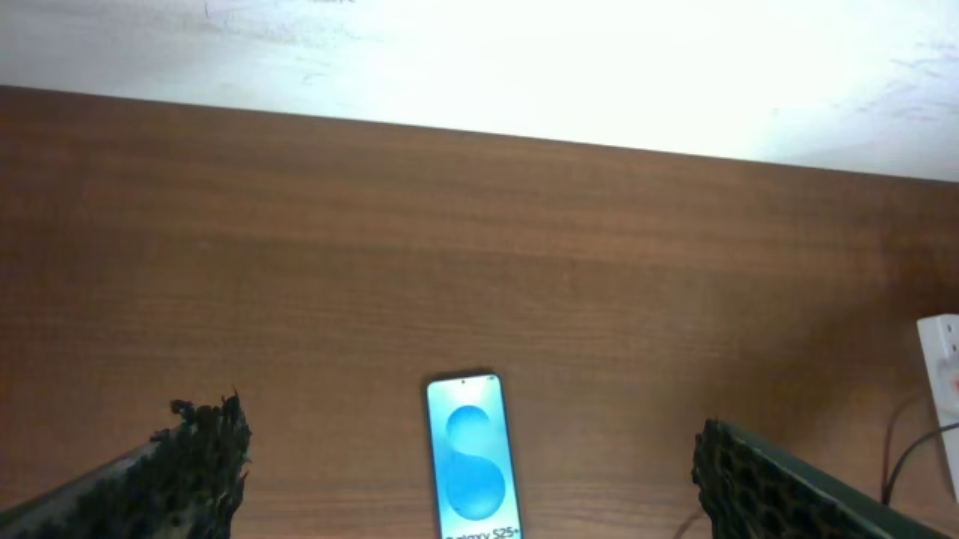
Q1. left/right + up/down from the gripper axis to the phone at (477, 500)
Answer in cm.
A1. left 0.3 centimetres, down 31.6 centimetres

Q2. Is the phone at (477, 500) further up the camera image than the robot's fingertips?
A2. no

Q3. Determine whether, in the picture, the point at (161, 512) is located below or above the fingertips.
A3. below

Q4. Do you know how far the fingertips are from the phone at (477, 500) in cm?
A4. 39.6 centimetres

